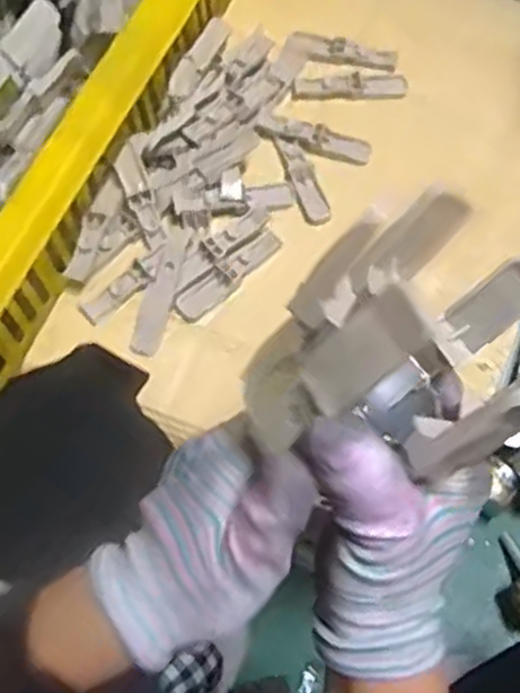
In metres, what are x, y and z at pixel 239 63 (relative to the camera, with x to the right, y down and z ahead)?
(-0.014, -0.231, 0.695)

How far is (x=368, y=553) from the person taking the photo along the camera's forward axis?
272 mm

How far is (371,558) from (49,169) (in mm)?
386

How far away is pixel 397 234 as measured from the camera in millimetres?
292

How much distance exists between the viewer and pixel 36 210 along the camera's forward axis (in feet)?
1.79

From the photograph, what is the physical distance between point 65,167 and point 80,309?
113 mm

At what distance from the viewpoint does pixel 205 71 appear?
27.48 inches

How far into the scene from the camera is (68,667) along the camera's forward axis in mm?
314

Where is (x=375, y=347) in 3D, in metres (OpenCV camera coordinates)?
(0.035, 0.000, 0.234)

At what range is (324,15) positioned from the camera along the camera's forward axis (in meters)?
0.75

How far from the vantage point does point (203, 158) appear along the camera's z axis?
0.66 meters

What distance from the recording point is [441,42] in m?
0.74

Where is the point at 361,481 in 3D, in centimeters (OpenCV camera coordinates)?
(3.4, 4.5, 25.6)

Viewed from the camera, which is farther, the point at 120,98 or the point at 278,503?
the point at 120,98

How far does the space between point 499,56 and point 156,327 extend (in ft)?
1.32

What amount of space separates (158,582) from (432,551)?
0.361ft

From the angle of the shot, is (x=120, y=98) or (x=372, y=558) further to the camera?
(x=120, y=98)

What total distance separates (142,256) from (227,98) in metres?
0.16

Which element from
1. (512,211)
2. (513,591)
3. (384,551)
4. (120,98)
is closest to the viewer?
(384,551)

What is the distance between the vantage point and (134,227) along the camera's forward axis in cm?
65.2

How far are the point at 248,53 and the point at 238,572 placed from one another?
0.53 metres

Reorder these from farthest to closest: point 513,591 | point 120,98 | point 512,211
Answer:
point 513,591 → point 512,211 → point 120,98

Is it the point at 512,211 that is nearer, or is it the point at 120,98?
the point at 120,98
